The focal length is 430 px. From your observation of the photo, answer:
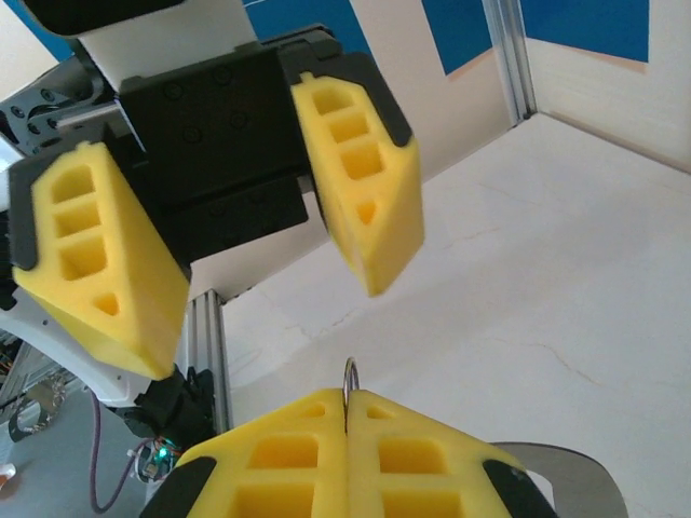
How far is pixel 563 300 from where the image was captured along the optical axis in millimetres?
508

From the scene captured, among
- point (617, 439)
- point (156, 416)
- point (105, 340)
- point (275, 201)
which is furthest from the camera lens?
point (156, 416)

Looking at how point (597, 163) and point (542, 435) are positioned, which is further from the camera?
point (597, 163)

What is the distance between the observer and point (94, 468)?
635 millimetres

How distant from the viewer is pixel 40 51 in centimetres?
58.2

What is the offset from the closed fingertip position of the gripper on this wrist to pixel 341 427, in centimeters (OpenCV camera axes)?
(-0.2, -0.4, -2.1)

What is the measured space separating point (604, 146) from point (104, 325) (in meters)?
0.747

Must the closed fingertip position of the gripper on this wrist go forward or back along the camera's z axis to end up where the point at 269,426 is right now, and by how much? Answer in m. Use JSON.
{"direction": "back", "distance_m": 0.021}

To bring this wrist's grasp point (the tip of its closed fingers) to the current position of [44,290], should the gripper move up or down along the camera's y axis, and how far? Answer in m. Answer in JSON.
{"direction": "up", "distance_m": 0.027}

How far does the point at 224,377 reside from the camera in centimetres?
68.2

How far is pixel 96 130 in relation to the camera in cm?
12.9

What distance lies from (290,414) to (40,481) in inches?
34.43

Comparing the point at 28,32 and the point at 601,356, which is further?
the point at 28,32

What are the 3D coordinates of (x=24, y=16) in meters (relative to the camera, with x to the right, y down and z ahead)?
(-0.423, -0.321, 0.559)

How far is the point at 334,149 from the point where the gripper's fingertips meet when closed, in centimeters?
6.3

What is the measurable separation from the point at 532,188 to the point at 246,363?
1.743ft

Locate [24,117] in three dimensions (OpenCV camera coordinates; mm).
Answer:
(-167, -74, 220)

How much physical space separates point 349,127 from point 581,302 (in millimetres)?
481

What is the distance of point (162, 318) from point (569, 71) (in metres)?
0.768

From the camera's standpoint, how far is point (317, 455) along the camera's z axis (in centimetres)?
6.8

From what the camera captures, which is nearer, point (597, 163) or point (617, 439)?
point (617, 439)

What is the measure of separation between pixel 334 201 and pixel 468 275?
525 millimetres

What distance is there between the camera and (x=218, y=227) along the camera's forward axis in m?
0.161

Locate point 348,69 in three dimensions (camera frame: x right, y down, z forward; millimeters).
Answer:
(1, -55, 123)

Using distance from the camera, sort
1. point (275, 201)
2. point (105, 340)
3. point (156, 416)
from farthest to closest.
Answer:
point (156, 416) → point (275, 201) → point (105, 340)

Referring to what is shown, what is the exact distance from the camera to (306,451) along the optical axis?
0.072 metres

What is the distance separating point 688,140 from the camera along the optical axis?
54.1 centimetres
